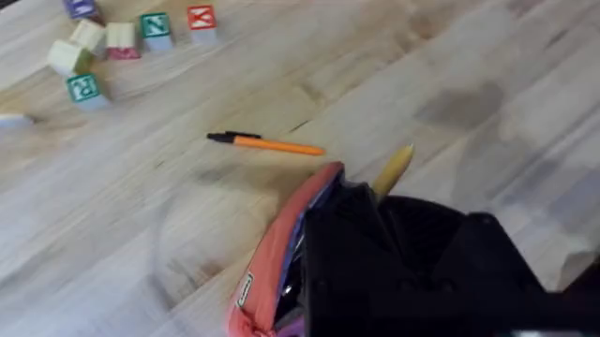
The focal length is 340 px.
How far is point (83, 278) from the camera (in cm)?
38.0
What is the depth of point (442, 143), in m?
0.460
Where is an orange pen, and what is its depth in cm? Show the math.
Location: (245, 139)
Opposite edges: (208, 134), (324, 151)
Size in pixels = sqrt((324 - 208)^2 + (151 - 134)^2) = 117 px
Real size: about 14.4 cm
Distance = focal length * real size / size in pixels = 340 * 14.4 / 117 = 41.8 cm
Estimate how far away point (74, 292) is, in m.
0.376
